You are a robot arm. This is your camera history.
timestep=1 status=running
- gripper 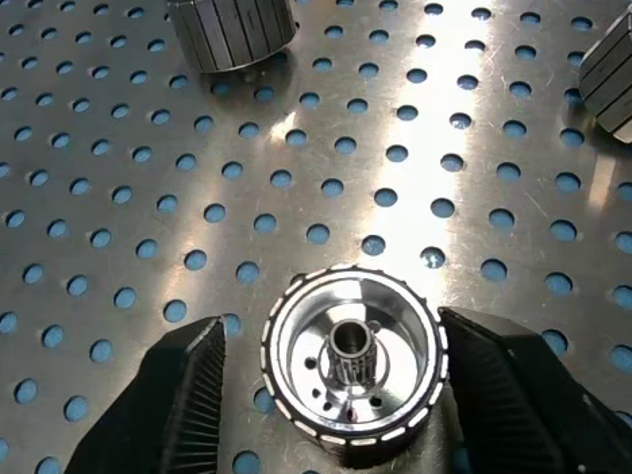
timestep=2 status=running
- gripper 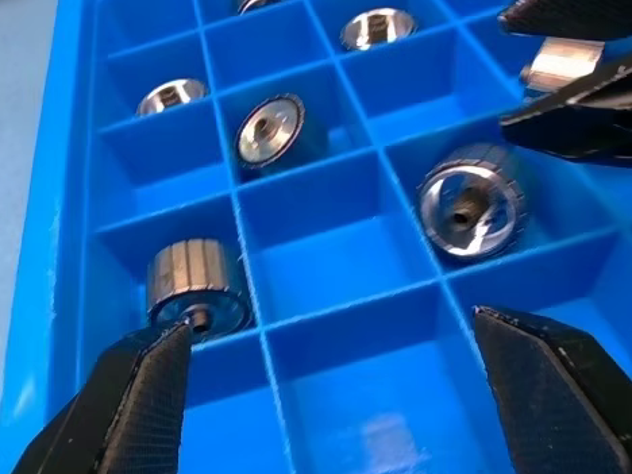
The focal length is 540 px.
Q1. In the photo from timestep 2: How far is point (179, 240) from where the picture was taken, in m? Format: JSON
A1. {"value_m": 0.189}

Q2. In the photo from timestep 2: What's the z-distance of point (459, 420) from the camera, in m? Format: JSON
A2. {"value_m": 0.158}

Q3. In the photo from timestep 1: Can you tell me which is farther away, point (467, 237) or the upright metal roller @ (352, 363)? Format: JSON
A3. {"value": "point (467, 237)"}

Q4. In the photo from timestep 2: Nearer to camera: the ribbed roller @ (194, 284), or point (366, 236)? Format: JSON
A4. {"value": "ribbed roller @ (194, 284)"}

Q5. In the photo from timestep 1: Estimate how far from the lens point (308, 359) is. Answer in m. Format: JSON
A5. {"value_m": 0.104}

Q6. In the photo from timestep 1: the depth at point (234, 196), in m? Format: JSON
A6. {"value_m": 0.153}

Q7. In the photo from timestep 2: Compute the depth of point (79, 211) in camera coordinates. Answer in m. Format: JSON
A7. {"value_m": 0.174}

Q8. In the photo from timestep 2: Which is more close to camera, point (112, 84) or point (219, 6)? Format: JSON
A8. {"value": "point (112, 84)"}

